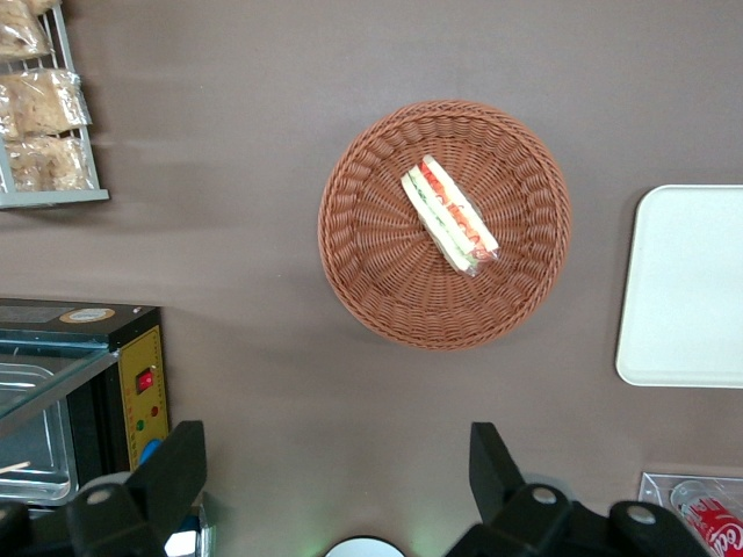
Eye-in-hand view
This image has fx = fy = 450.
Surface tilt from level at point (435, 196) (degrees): 44
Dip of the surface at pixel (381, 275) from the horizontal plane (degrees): 2
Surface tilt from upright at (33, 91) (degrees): 83
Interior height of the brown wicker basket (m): 0.045
